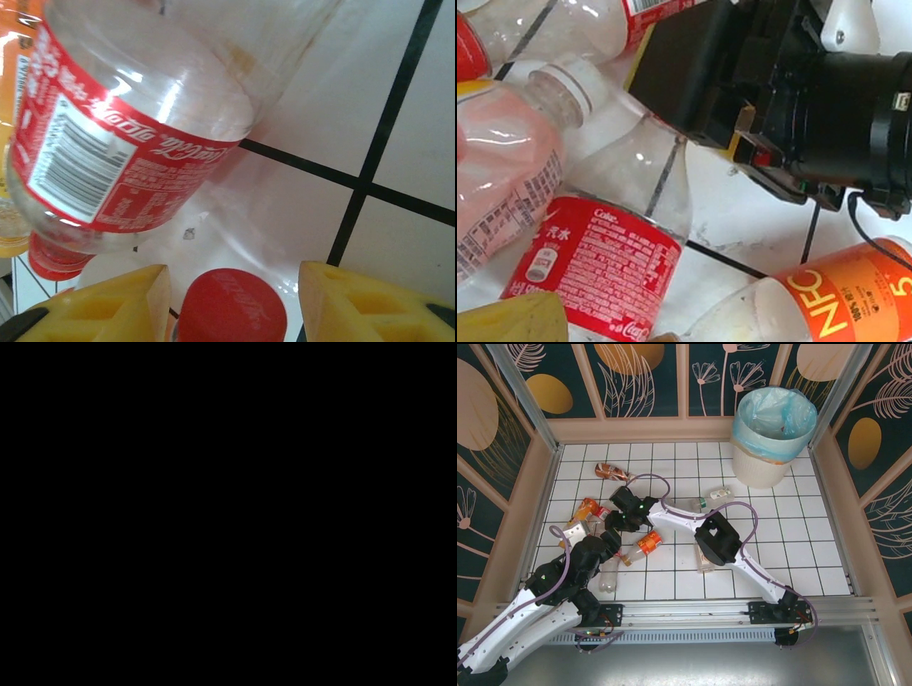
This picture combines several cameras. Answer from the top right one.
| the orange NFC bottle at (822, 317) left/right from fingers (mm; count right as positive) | +29 |
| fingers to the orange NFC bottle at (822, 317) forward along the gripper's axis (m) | 0.101 |
